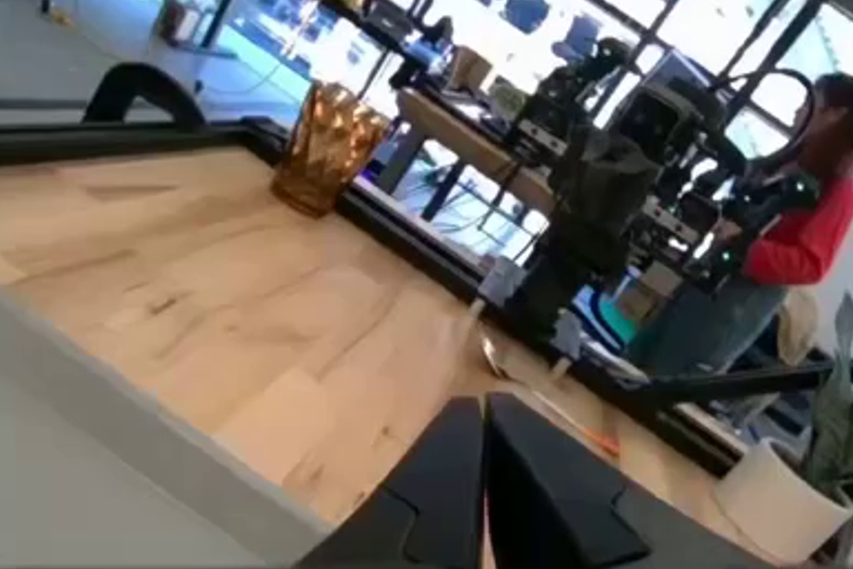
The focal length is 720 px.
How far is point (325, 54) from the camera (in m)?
3.952
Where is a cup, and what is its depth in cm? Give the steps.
Pixel: (325, 145)
Endpoints: (291, 133), (361, 168)
Apparent size = sqrt((361 - 291)^2 + (168 - 133)^2) = 78 px
Real size ≈ 7.6 cm
Depth = focal length * real size / apparent size = 720 * 7.6 / 78 = 70.2 cm
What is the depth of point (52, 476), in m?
0.284
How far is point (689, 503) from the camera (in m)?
0.639
